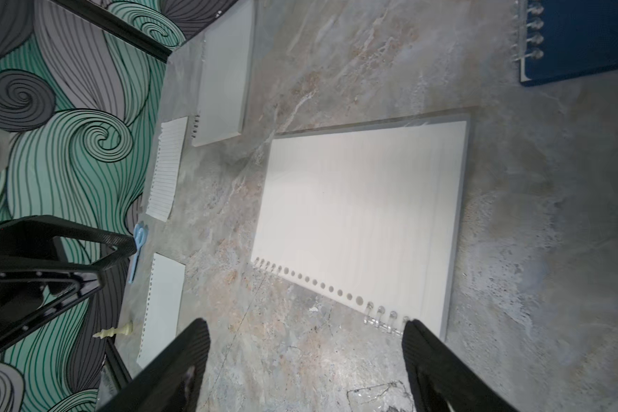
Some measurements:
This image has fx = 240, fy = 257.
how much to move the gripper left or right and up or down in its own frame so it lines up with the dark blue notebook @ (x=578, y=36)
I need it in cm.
Go 17.1 centimeters to the right and 10.7 centimeters up.

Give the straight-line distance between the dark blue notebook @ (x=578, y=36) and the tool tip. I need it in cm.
About 23.0 centimeters straight-line.

